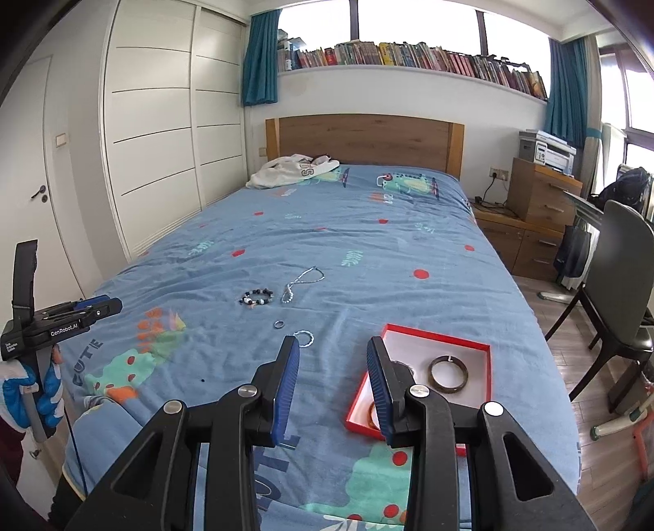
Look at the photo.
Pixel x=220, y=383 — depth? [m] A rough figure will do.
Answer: Roughly 0.38 meters
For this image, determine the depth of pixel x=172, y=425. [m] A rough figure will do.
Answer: Roughly 0.06 meters
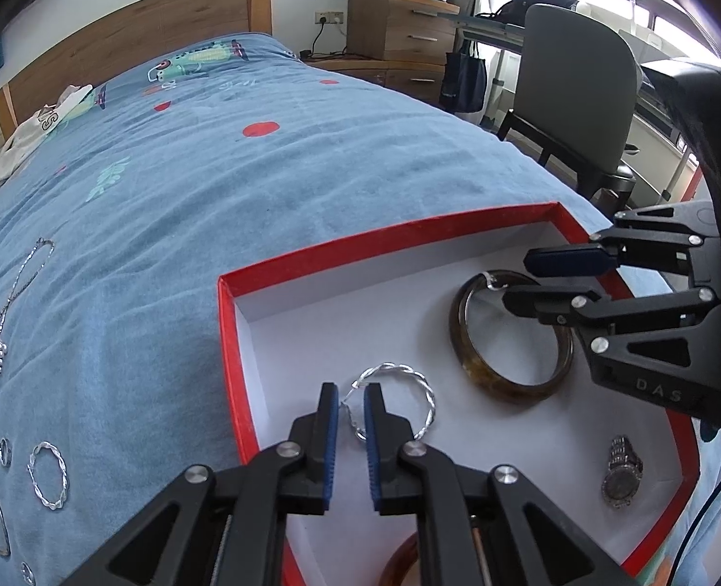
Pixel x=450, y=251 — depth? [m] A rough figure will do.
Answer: Roughly 0.15 meters
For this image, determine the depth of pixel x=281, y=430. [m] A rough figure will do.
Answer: Roughly 0.11 meters
